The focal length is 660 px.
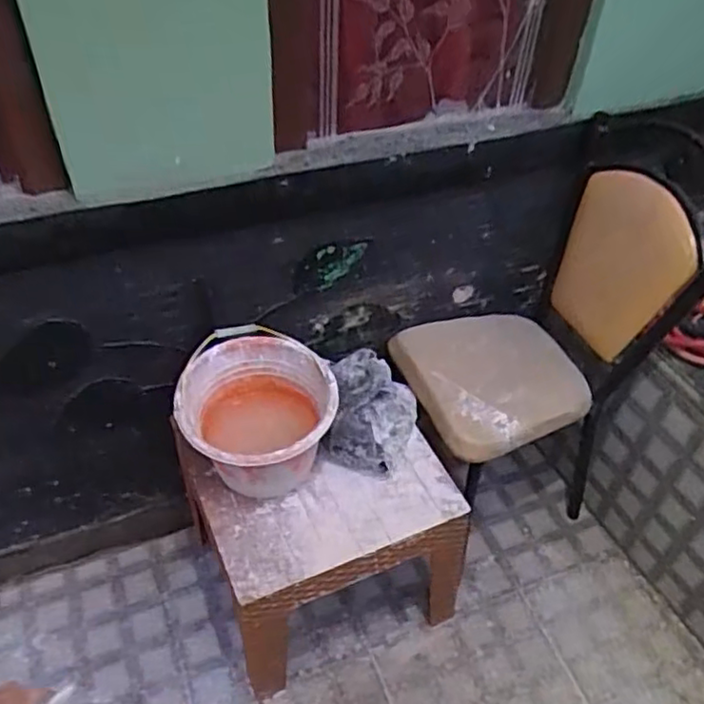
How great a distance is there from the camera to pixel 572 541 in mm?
1576

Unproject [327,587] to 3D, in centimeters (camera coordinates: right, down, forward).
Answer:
(-4.1, 41.0, 111.2)

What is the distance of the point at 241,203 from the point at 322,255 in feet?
0.662

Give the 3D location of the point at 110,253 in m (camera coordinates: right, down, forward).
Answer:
(-0.361, -0.143, 1.031)

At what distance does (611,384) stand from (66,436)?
109.0 centimetres

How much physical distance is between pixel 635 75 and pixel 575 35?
15.2 cm

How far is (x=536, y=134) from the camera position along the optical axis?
3.922 feet

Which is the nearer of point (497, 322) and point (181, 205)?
point (181, 205)

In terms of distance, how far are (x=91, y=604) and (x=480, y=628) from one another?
874 mm

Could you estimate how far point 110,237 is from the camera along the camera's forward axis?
101.5 centimetres

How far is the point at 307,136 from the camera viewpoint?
3.496 feet

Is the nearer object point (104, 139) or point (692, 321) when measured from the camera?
point (104, 139)

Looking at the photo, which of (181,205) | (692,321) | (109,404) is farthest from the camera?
(692,321)

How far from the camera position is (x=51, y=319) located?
3.472 feet

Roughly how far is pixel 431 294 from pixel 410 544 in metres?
0.531

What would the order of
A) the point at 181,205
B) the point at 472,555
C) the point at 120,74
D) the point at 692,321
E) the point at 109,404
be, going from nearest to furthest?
1. the point at 120,74
2. the point at 181,205
3. the point at 109,404
4. the point at 692,321
5. the point at 472,555

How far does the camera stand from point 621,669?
4.463ft

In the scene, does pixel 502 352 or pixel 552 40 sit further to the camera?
pixel 502 352

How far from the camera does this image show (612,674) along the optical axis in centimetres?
135.1

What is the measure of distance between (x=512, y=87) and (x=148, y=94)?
59.2 centimetres

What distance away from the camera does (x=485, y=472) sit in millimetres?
1710

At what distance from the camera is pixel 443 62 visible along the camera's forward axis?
1080 millimetres

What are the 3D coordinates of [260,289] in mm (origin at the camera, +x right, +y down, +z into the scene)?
(-166, -109, 1236)
